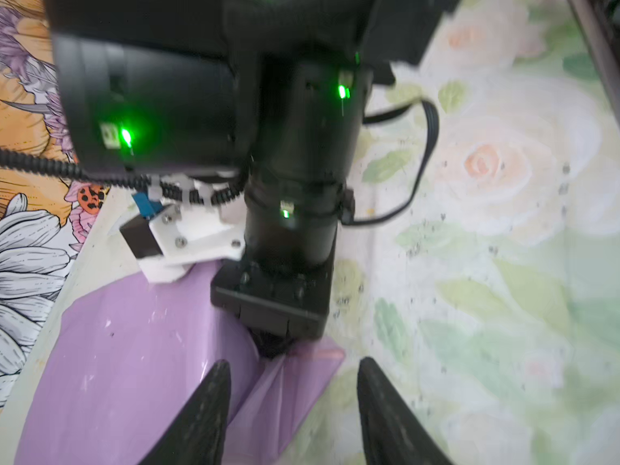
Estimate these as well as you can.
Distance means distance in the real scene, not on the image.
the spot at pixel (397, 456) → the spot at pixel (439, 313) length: 153 mm
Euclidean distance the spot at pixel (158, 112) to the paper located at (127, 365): 197 mm
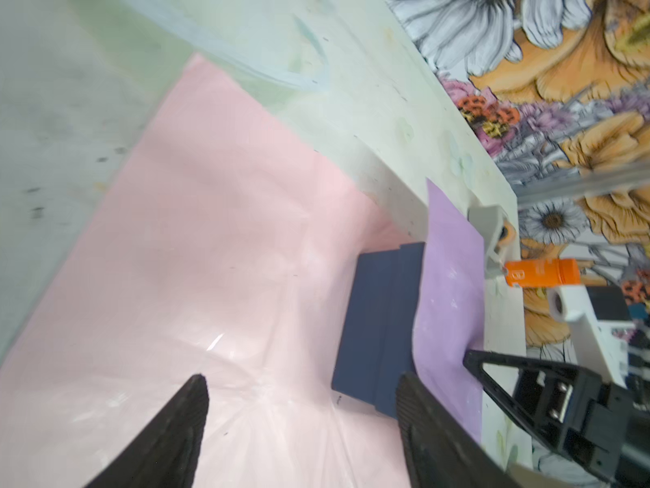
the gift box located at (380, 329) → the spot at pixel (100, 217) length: 217 mm
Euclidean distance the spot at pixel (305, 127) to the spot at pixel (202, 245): 152 mm
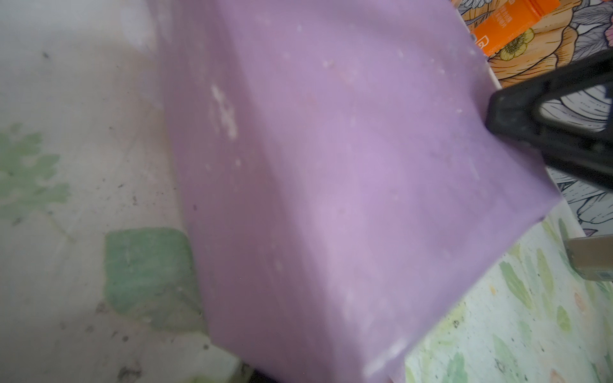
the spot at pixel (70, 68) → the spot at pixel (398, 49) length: 129 mm
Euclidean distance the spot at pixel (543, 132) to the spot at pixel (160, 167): 154 mm
